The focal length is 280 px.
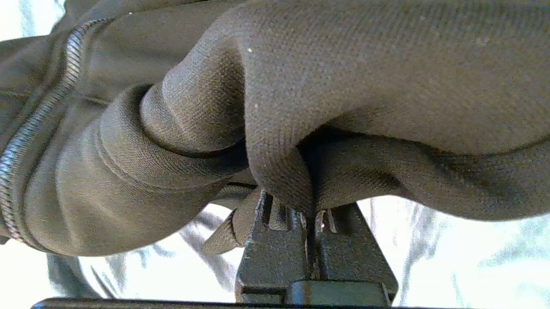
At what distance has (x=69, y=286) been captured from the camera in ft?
1.464

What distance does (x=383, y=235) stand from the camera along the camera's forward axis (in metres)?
0.270

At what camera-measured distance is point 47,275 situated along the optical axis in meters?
0.459

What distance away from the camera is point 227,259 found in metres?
0.345

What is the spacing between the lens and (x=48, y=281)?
45.6cm

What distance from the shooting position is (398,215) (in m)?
0.266

